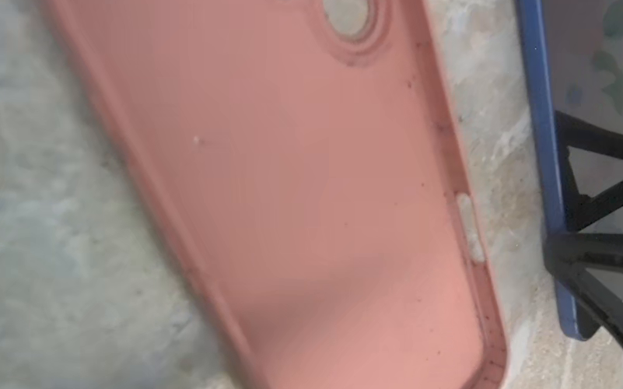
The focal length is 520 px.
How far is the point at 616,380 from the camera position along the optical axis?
0.731ft

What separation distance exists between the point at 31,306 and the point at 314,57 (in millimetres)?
71

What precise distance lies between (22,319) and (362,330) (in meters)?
0.072

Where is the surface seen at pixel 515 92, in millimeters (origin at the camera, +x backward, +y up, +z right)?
(-167, 32, 69)

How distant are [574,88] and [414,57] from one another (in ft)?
0.232

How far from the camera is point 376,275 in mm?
138

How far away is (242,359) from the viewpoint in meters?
0.113

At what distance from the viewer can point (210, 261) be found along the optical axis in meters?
0.115

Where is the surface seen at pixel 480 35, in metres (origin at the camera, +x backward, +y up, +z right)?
(-0.155, 0.046, 0.052)

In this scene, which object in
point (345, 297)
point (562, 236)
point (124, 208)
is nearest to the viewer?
point (124, 208)

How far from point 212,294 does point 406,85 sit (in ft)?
0.232

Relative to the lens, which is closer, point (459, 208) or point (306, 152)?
point (306, 152)

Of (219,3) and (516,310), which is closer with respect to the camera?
(219,3)

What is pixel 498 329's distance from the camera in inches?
6.24

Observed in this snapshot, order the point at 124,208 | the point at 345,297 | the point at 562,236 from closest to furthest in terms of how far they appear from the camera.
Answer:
the point at 124,208, the point at 345,297, the point at 562,236

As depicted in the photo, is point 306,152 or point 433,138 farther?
point 433,138

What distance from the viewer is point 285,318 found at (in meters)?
0.125

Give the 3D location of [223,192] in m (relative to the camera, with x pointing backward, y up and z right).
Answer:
(-0.116, 0.000, -0.017)

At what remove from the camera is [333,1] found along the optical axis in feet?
0.417

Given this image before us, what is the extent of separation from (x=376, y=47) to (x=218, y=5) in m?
0.039

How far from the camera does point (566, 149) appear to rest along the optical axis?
171mm

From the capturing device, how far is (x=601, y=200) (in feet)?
0.614
